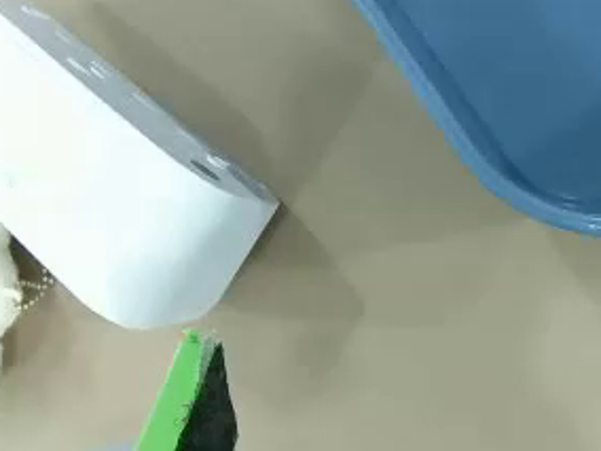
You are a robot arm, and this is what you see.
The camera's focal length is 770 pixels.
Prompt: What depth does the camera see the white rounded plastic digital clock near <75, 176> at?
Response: approximately 202 millimeters

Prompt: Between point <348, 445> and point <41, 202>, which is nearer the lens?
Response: point <41, 202>

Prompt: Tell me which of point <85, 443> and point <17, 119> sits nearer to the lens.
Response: point <17, 119>

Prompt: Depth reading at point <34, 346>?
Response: approximately 286 millimeters

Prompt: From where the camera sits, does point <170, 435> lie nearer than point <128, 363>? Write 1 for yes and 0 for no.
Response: 1

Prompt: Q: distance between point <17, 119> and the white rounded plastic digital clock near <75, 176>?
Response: approximately 27 millimeters

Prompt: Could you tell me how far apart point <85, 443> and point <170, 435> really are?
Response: approximately 185 millimeters

